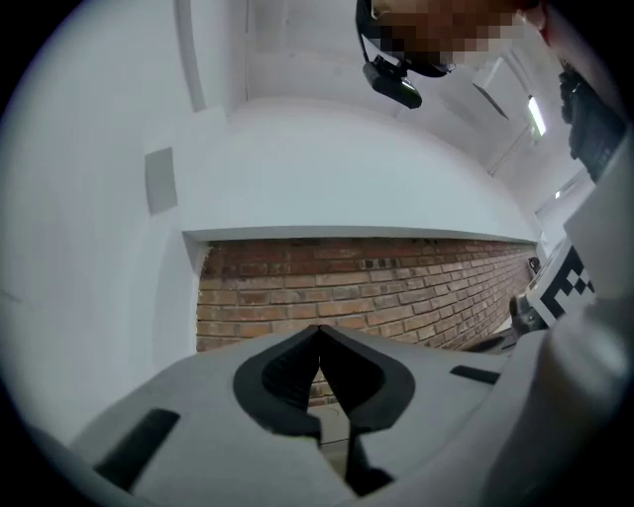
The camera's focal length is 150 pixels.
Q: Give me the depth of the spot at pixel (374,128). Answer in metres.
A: 1.008
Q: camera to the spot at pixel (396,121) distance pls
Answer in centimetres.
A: 127.9
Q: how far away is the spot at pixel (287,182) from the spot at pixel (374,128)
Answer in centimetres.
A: 107.0
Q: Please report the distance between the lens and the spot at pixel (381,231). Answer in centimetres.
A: 60.4
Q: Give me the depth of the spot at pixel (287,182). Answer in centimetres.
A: 58.0
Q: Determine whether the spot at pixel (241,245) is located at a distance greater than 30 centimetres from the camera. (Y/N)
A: Y
